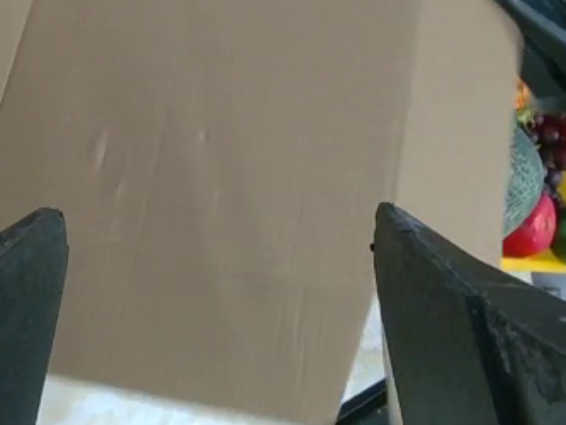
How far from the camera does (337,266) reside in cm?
29.4

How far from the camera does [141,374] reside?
0.283 m

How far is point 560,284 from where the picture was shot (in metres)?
0.898

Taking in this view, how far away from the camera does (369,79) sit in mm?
308

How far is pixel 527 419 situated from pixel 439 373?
30 millimetres

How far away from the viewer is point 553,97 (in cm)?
36.7

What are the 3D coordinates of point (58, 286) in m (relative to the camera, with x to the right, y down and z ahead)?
(-0.048, 0.016, 0.141)

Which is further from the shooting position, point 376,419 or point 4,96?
point 376,419

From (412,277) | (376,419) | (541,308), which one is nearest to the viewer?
(541,308)

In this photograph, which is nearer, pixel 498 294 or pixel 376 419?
pixel 498 294

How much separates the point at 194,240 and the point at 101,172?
0.177ft

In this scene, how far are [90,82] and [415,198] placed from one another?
0.160 metres

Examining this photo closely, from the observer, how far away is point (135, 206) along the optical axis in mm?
296

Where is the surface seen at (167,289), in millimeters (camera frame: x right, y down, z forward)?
(-50, 33, 289)

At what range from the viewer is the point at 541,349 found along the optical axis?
77 mm

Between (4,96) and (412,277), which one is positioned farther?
(4,96)

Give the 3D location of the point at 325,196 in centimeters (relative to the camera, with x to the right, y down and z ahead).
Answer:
(1.8, -0.8, 29.9)

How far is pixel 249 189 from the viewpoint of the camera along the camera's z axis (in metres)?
0.298

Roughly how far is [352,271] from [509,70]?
13.1 centimetres

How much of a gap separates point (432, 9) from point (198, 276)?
16.7cm

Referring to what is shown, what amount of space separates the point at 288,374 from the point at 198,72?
14.1 centimetres

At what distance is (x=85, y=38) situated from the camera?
0.311m

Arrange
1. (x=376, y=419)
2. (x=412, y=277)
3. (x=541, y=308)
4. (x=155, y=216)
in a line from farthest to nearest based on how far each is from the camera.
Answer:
1. (x=376, y=419)
2. (x=155, y=216)
3. (x=412, y=277)
4. (x=541, y=308)
